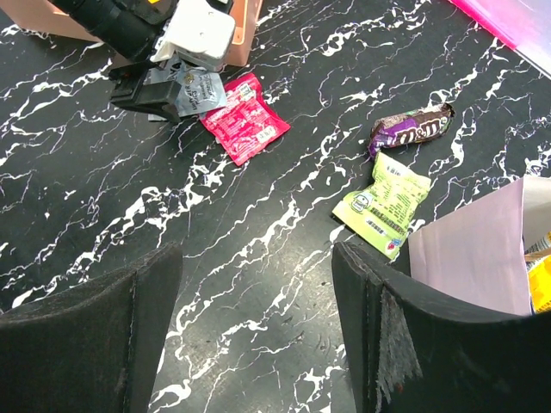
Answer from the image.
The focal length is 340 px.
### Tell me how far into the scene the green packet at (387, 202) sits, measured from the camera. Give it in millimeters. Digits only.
381

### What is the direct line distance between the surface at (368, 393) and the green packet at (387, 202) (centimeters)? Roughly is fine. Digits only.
30

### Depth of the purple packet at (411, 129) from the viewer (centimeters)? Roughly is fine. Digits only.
39

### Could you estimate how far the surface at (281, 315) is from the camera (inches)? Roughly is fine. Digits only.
15

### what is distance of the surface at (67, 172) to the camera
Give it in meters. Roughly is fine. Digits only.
0.41

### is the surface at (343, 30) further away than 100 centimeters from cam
No.

